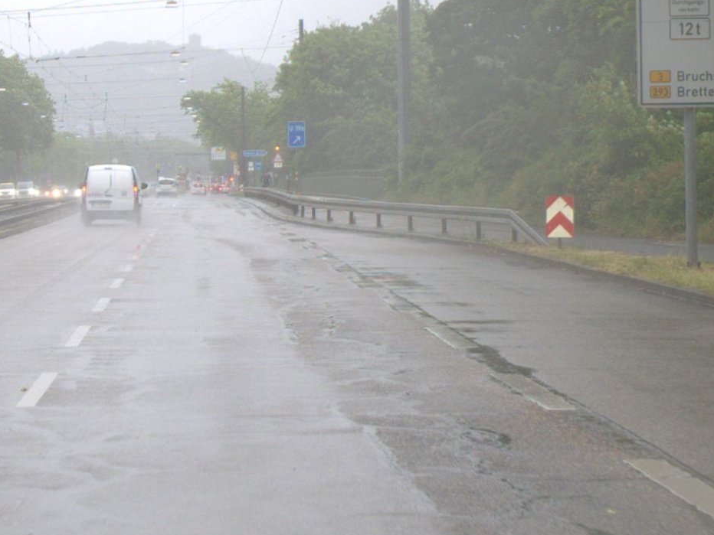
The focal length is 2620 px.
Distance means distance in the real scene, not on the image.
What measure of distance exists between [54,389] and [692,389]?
455 centimetres

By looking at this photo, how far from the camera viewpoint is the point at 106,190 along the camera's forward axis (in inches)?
2978

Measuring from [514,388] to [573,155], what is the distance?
46.4m

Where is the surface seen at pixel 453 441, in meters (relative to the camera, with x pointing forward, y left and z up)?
(15.07, -0.55, -0.99)

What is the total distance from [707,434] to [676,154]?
4405 centimetres

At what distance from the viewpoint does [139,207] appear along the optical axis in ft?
248

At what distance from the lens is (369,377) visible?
770 inches

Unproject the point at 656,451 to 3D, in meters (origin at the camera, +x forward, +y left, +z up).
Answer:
(14.78, -1.67, -1.02)

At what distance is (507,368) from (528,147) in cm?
5238

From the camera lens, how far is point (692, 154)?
59.6m

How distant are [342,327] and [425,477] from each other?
12732 mm

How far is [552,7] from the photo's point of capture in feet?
261

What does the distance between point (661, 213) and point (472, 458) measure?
44372 mm

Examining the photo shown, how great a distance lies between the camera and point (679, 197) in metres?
54.4

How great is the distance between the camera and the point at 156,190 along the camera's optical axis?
7573 centimetres

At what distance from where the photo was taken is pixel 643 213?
58363 mm

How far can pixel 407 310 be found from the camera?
2896 centimetres

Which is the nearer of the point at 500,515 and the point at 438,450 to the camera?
the point at 500,515

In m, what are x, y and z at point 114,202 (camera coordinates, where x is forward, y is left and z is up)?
(75.58, 7.00, 1.86)

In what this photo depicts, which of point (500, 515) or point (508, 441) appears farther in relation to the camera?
point (508, 441)
